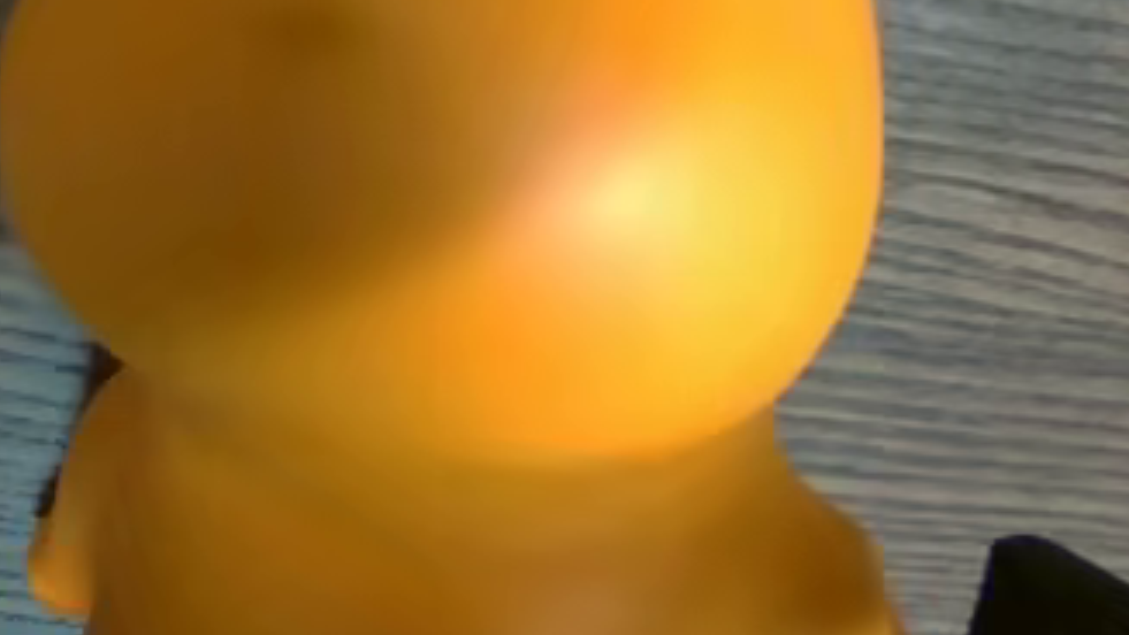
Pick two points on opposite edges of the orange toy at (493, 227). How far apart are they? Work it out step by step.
Physical span ≈ 5.1 cm
Endpoints: (40, 260), (873, 201)
Span in the image = √((873 - 40)² + (260 - 201)²) = 835 px
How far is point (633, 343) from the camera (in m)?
0.060
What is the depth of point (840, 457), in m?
0.147
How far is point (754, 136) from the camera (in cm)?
6.1
